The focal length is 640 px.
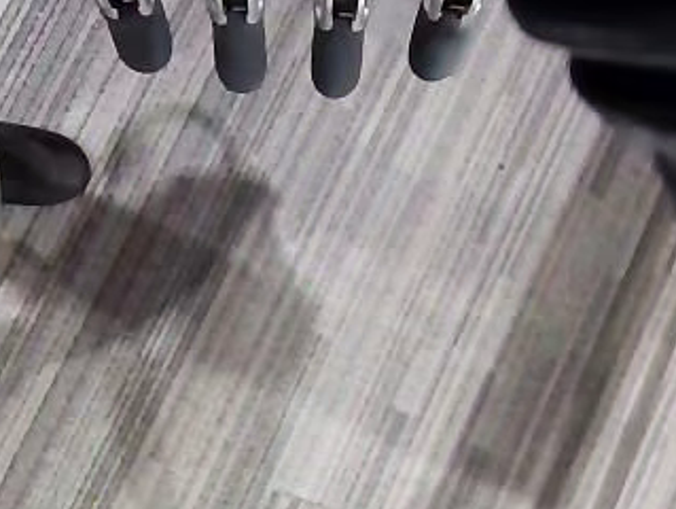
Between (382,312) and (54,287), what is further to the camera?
(382,312)

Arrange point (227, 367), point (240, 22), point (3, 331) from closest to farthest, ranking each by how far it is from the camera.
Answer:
point (240, 22) < point (3, 331) < point (227, 367)

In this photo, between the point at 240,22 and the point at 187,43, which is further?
the point at 187,43

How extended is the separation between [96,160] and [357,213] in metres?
0.245

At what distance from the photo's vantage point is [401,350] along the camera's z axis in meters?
0.658

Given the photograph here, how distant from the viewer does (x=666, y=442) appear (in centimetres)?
78.5

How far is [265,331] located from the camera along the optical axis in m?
0.610

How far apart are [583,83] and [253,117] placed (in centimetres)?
52.3

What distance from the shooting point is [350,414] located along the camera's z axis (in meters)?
0.646

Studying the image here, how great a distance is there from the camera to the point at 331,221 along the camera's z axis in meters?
0.619

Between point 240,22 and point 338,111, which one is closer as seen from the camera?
point 240,22

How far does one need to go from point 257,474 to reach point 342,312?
0.570 feet

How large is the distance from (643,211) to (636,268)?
0.213 ft

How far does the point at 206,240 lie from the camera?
582mm

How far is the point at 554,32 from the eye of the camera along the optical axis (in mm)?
77

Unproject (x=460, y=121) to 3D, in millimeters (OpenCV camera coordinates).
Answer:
(125, -135, 654)

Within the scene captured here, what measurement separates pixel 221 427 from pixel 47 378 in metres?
0.161

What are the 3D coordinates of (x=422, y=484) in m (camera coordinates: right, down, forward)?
(0.088, 0.238, 0.682)

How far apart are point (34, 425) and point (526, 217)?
516mm

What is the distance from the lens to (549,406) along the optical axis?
72.3cm

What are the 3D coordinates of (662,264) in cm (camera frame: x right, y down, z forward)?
(37.1, 1.0, 75.5)

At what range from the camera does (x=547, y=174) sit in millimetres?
693

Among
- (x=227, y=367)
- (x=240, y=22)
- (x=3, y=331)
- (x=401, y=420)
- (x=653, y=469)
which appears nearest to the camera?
(x=240, y=22)
